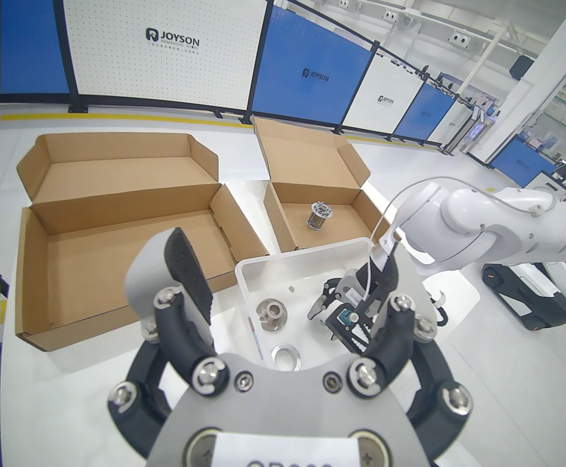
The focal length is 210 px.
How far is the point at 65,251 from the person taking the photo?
1.110 feet

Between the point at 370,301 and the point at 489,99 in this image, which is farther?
the point at 489,99

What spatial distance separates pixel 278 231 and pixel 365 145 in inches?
112.84

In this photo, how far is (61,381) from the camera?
0.248m

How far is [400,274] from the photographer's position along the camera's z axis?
9.1 centimetres

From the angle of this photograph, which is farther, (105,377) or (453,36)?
(453,36)

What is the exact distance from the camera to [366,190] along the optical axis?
31.47 inches

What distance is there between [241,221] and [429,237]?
1.030 feet

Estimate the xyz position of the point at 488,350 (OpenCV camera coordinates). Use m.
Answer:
(1.223, 0.687, 1.142)

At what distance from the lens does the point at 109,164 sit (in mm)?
473

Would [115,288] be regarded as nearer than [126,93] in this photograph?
Yes

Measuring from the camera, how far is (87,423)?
0.231 metres

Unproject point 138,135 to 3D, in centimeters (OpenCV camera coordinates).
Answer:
(-35.1, -24.3, 50.3)

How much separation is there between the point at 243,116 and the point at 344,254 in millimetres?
2108

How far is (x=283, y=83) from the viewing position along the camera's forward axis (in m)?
2.010

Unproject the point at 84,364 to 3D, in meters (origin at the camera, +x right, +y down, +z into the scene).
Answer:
(-0.268, 0.178, 0.267)

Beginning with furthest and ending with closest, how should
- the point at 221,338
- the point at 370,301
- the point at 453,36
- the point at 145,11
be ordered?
the point at 453,36
the point at 145,11
the point at 221,338
the point at 370,301

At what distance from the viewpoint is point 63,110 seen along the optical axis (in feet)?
4.920

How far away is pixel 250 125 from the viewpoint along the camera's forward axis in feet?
7.078

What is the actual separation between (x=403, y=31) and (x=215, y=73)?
394.6 centimetres

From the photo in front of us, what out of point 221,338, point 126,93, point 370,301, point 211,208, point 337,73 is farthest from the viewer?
point 337,73

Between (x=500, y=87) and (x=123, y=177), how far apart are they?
545.2 centimetres

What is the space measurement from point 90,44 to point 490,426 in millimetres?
3225
